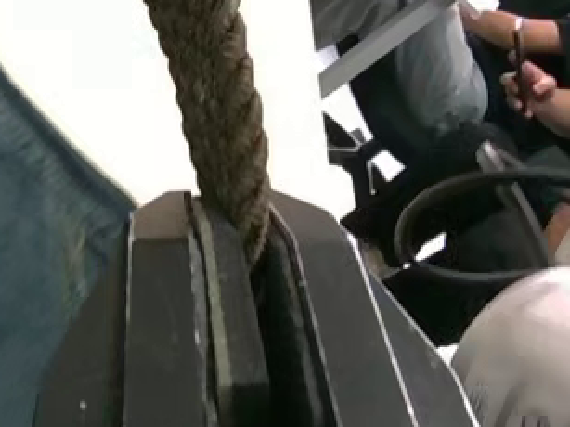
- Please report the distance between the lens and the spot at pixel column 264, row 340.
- About 7.4 cm.
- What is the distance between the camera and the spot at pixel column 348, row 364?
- About 6.4 cm.
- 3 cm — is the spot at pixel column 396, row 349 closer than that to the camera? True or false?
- False.
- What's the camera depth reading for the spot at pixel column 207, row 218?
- About 8.0 cm.
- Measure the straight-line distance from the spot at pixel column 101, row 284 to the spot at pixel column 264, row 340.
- About 1.7 cm.
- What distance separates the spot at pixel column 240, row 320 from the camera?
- About 6.9 cm.
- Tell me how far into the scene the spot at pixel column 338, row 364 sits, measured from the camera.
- About 6.4 cm.
